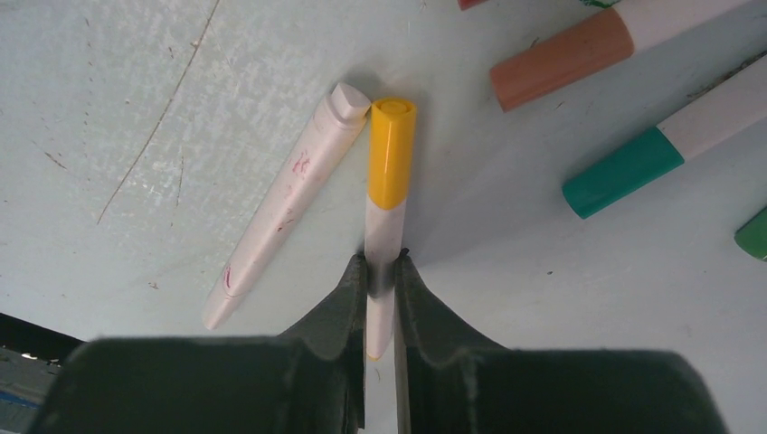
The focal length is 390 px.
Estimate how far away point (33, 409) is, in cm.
24.1
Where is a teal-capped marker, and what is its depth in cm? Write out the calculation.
Position in the image: (731, 108)
Endpoints: (662, 122), (687, 161)
Span in the image = sqrt((687 - 662)^2 + (161 - 122)^2) = 46 px
Physical span: about 1.2 cm
Distance from the camera = focal length * physical span / span in the image = 390 * 1.2 / 46 = 10.2 cm
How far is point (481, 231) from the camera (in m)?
0.138
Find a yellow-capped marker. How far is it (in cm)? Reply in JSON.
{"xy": [392, 110], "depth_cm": 10.0}
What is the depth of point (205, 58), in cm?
10.1
